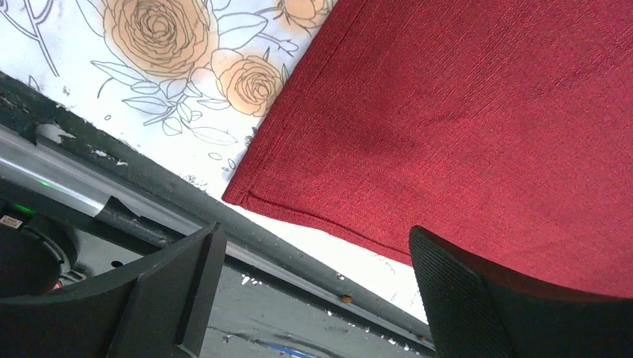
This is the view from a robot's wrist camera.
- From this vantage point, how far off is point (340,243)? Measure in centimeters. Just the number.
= 20.7
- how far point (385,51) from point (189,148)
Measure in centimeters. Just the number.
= 9.9
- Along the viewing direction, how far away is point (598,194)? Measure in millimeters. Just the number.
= 213
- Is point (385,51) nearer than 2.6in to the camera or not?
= No.
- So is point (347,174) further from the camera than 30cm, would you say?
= No.
